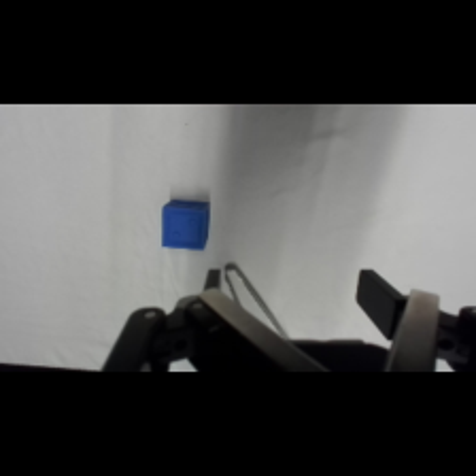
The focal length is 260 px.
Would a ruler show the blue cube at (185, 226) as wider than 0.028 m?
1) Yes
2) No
1

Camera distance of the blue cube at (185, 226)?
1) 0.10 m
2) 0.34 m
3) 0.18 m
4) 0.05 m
2

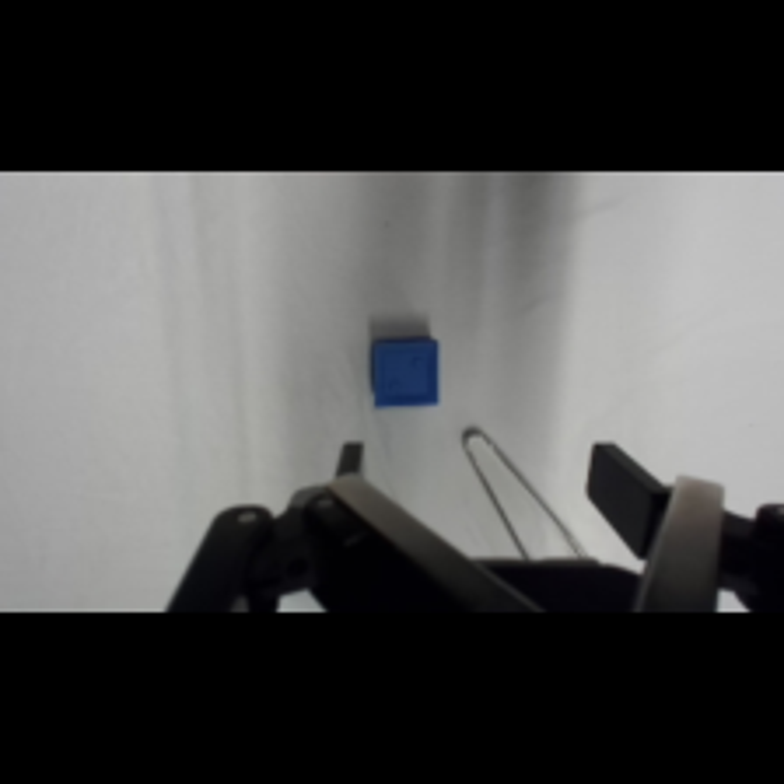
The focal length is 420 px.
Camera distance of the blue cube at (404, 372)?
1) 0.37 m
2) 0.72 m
1

